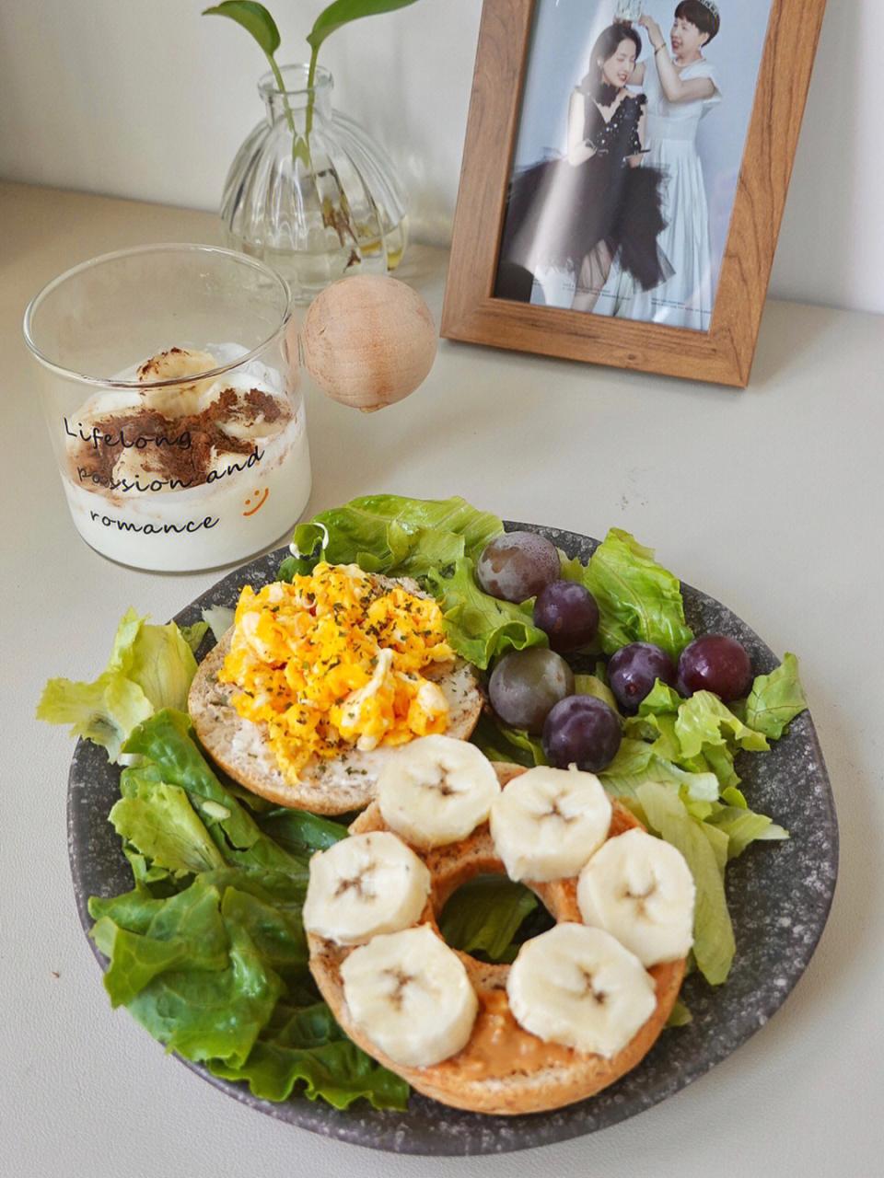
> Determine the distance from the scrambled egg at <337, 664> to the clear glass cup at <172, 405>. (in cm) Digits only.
13.8
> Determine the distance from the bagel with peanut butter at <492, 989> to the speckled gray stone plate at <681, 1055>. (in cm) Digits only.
5.2
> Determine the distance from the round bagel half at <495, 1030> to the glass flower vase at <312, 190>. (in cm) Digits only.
40.4
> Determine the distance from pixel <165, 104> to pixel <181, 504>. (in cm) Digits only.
26.4
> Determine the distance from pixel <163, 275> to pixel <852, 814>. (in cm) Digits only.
32.7
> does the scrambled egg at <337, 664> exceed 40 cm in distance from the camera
yes
